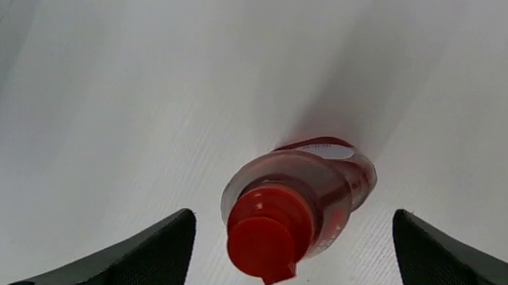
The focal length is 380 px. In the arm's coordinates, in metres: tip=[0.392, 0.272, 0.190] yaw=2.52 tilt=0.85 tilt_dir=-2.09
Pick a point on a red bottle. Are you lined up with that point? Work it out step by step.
Red bottle: at (289, 200)
Where the gripper would land if it went straight down: (294, 211)
Gap right in the picture ≈ 0.002 m
Gap up in the picture ≈ 0.009 m
Picture right, in the arm's axes = (cos(yaw), sin(yaw)) = (cos(2.52), sin(2.52)) = (-0.813, 0.582)
Picture up, in the arm's axes = (-sin(yaw), cos(yaw)) = (-0.582, -0.813)
Move = gap right · picture right + gap up · picture up = 0.002 · (-0.813, 0.582) + 0.009 · (-0.582, -0.813) = (-0.007, -0.006) m
Goal = tip + move = (0.392, 0.272) + (-0.007, -0.006) = (0.385, 0.266) m
Distance to move = √((-0.007)² + (-0.006)²) = 0.009 m
Lined up (within 0.02 m)? 0.009 < 0.02, so yes
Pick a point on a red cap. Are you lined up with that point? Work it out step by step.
Red cap: at (270, 222)
Where the gripper would land if it went straight down: (294, 211)
Gap right in the picture ≈ -0.003 m
Gap up in the picture ≈ 0.003 m
Picture right, in the arm's axes = (cos(yaw), sin(yaw)) = (cos(2.52), sin(2.52)) = (-0.813, 0.582)
Picture up, in the arm's axes = (-sin(yaw), cos(yaw)) = (-0.582, -0.813)
Move = gap right · picture right + gap up · picture up = -0.003 · (-0.813, 0.582) + 0.003 · (-0.582, -0.813) = (0.001, -0.004) m
Goal = tip + move = (0.392, 0.272) + (0.001, -0.004) = (0.393, 0.268) m
Distance to move = √(0.001² + (-0.004)²) = 0.004 m
Lined up (within 0.02 m)? 0.004 < 0.02, so yes
